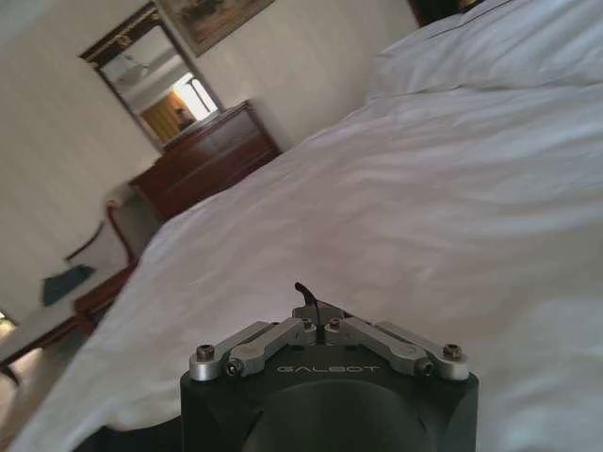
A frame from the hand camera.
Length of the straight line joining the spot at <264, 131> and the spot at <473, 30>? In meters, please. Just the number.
2.26

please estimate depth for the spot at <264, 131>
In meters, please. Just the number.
2.89

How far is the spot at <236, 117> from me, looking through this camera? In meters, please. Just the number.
2.83

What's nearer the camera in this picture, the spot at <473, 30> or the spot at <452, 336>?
spot at <452, 336>

